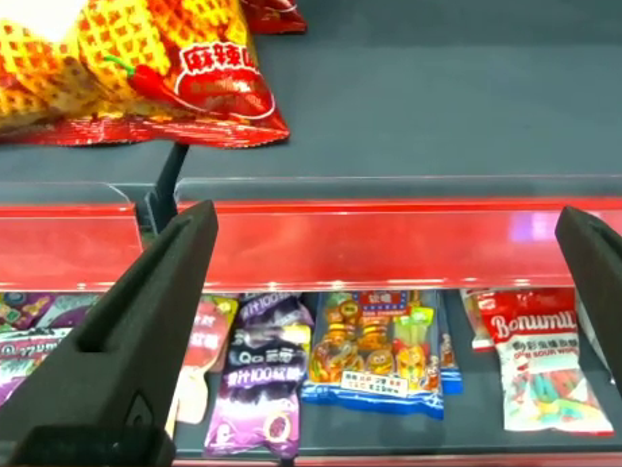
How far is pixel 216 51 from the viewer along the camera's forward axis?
0.637 ft

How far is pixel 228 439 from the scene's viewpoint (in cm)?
49.4

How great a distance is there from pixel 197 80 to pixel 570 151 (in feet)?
0.551

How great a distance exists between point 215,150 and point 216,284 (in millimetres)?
61

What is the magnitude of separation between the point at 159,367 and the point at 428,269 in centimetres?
13.4

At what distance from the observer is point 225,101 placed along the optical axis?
198mm

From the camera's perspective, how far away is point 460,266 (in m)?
0.193

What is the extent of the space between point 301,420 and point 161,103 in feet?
1.320

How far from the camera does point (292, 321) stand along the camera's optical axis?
1.844 feet

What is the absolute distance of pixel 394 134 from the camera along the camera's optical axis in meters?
0.207

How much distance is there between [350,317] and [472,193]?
38.5 centimetres

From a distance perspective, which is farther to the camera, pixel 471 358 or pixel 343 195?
pixel 471 358

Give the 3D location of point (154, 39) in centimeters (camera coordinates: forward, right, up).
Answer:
(18.7, -6.3, 7.9)

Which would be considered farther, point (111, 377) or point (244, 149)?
point (244, 149)

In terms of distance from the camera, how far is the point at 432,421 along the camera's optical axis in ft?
1.566

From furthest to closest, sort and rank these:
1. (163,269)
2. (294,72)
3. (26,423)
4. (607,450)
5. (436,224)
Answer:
1. (607,450)
2. (294,72)
3. (436,224)
4. (163,269)
5. (26,423)

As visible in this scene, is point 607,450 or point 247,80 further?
point 607,450

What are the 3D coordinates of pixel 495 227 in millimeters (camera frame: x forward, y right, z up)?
(182, 80, 3)

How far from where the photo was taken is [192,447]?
497 millimetres

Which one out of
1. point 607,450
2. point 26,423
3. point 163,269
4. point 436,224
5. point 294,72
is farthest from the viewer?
point 607,450

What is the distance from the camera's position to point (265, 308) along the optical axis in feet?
1.900

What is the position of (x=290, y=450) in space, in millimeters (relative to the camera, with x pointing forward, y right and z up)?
(478, -21, -235)

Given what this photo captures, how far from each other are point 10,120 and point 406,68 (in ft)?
0.640
